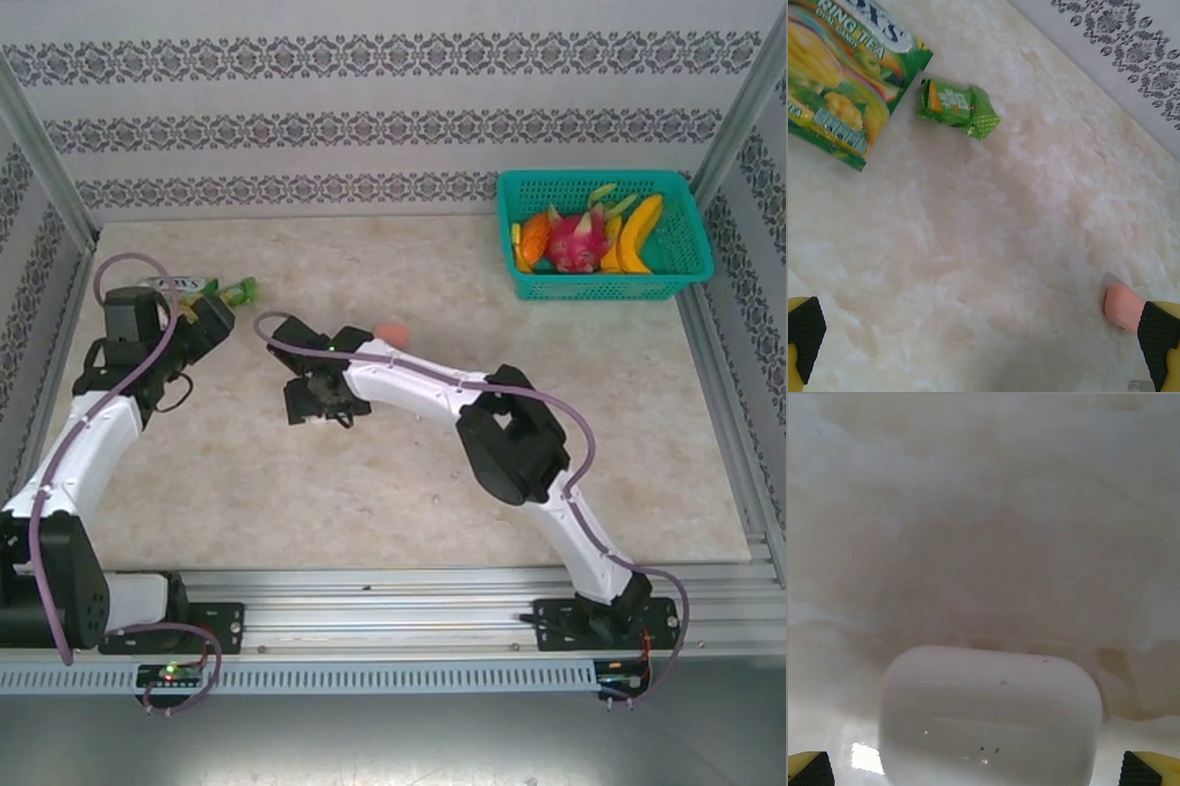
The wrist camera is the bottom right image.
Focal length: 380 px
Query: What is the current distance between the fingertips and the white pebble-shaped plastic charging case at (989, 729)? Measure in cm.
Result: Roughly 1 centimetre.
